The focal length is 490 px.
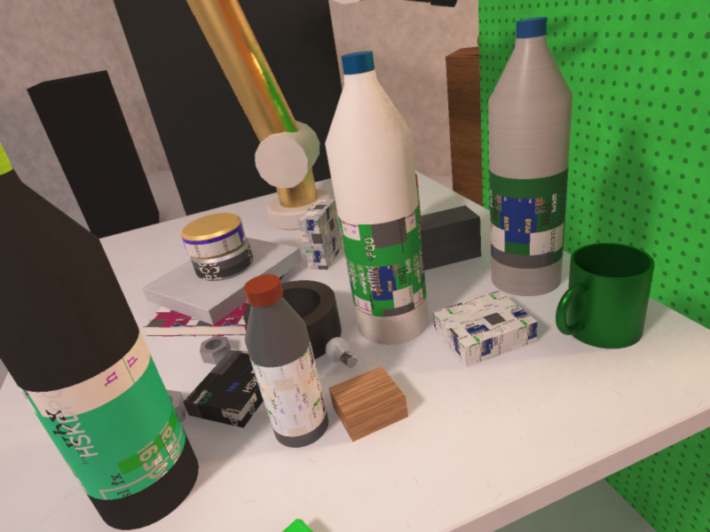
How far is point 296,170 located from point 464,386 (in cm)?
50.7

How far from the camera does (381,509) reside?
1.281 feet

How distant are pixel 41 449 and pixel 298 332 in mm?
320

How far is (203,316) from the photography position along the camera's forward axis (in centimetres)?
63.6

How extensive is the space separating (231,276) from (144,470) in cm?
33.1

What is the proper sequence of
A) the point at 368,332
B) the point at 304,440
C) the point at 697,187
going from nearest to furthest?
1. the point at 304,440
2. the point at 368,332
3. the point at 697,187

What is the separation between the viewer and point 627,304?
0.48 metres

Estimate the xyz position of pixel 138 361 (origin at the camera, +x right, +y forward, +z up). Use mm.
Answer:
(-164, 371, -72)

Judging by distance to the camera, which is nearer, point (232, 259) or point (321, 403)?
point (321, 403)

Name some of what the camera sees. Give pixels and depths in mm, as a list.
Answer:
- bottle (284,364): 411 mm
- can (213,235): 657 mm
- box (485,327): 526 mm

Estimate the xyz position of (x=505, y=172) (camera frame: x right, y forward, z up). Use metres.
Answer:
(0.170, 0.552, 0.106)

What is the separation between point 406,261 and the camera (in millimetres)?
523

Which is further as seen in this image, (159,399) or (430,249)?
(430,249)

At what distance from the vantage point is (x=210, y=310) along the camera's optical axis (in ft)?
2.05

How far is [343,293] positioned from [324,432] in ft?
0.82

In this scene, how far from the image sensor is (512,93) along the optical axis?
512 mm

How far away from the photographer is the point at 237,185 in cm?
135.0

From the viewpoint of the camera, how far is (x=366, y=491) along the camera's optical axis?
40.6cm
